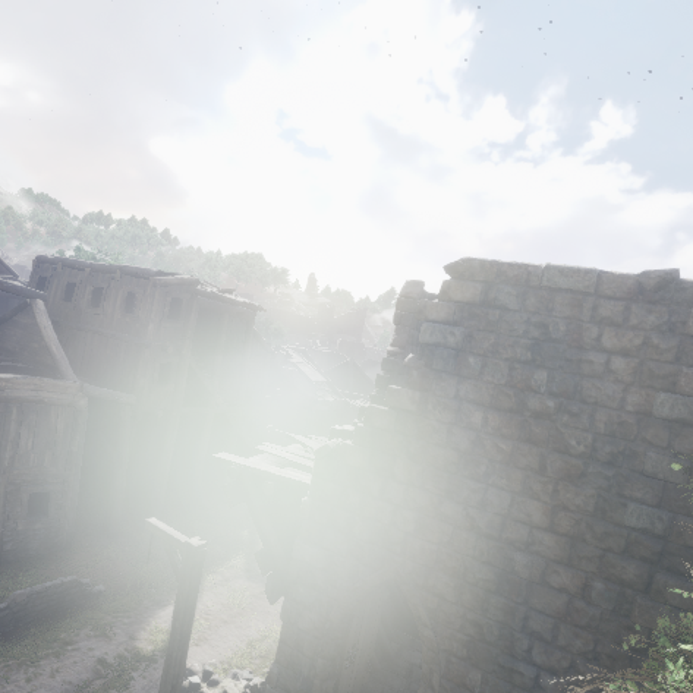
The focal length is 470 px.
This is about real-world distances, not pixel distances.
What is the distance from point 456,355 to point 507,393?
1.01m

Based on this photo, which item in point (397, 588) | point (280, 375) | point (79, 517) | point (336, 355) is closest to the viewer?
point (397, 588)

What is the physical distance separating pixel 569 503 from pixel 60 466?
15.4m

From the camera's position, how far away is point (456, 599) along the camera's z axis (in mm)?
8177

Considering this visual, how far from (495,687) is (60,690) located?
9222 mm

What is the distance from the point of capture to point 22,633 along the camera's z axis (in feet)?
37.4

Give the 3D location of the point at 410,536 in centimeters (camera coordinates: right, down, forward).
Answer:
(108, 334, 847)

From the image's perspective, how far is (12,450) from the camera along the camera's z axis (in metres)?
13.7

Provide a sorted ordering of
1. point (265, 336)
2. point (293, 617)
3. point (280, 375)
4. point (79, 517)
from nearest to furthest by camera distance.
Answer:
point (293, 617), point (79, 517), point (280, 375), point (265, 336)

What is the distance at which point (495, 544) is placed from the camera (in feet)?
26.3

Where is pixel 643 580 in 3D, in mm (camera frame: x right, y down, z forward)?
(4241, 3386, 7355)

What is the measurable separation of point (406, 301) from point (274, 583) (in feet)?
24.6

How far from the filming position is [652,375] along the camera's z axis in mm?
7444

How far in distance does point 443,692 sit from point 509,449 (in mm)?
4233

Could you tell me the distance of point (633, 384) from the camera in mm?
7517

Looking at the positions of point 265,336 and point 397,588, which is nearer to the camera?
point 397,588

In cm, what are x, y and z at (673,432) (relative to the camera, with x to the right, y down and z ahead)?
(465, 124, 733)

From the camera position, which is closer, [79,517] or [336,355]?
[79,517]

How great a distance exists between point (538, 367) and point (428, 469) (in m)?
2.51

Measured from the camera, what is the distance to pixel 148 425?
71.3 ft

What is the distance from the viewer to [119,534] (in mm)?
18200

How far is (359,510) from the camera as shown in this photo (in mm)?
8800

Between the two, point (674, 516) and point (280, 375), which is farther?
point (280, 375)
